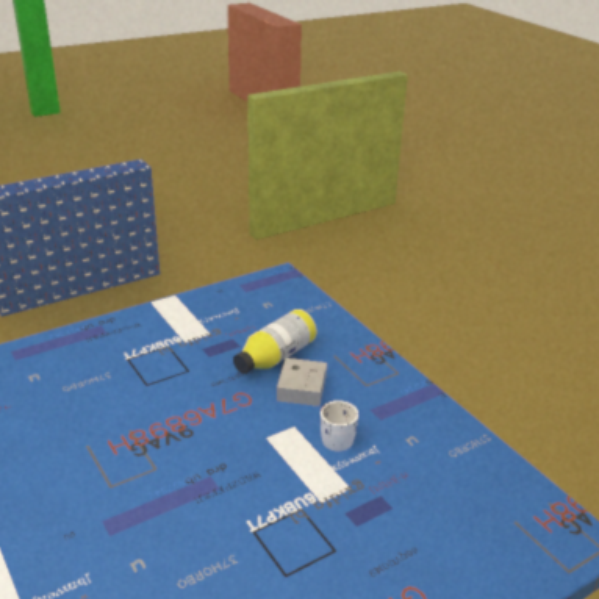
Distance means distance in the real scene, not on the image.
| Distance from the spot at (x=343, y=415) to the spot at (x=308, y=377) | 94 mm |
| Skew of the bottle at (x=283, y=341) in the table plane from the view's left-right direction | 48 deg |
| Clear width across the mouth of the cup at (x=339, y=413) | 43 mm |
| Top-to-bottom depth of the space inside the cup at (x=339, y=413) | 41 mm |
